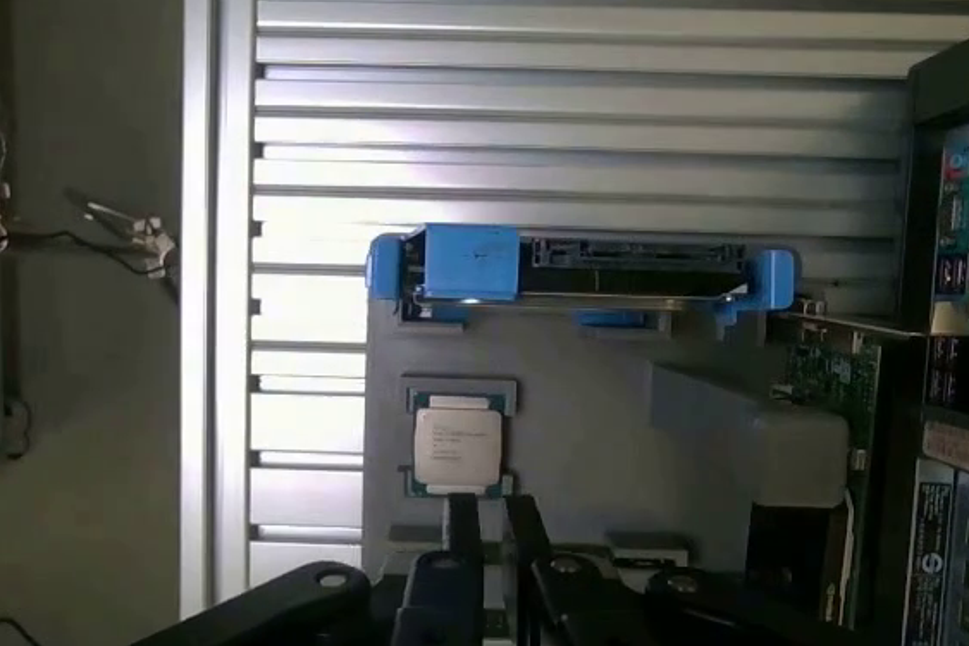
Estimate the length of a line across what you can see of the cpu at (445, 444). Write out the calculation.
Physical size: about 4.3 cm
Endpoints: (413, 444), (501, 444)
Size in pixels = 501 - 413 = 88 px
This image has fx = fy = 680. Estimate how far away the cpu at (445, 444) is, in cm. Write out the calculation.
Depth = focal length * physical size / size in pixels = 680 * 4.3 / 88 = 33.2 cm
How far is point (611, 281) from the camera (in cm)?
19.2
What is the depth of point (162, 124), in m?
1.148
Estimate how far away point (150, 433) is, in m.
1.194
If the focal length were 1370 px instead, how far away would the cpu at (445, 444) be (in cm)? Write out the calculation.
Depth = focal length * physical size / size in pixels = 1370 * 4.3 / 88 = 66.9 cm
